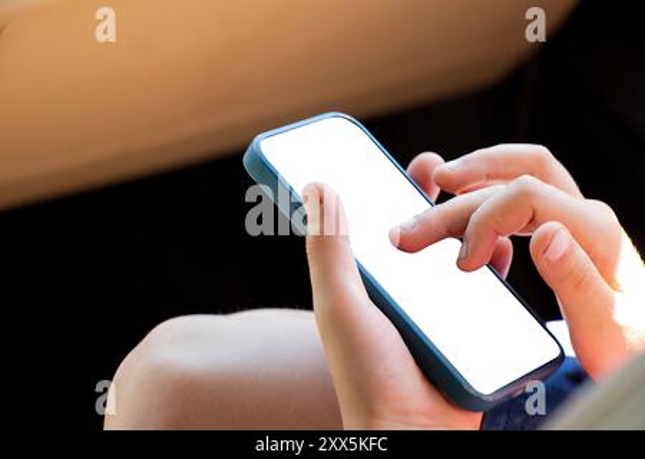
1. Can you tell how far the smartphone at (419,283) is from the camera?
Approx. 582 millimeters.
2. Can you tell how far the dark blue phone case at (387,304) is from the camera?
Approx. 562 millimeters.
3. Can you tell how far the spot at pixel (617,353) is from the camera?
Approx. 560 millimeters.
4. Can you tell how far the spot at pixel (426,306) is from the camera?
Approx. 574 millimeters.
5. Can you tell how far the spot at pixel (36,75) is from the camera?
Approx. 697 millimeters.
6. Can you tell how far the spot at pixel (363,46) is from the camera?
Approx. 799 millimeters.
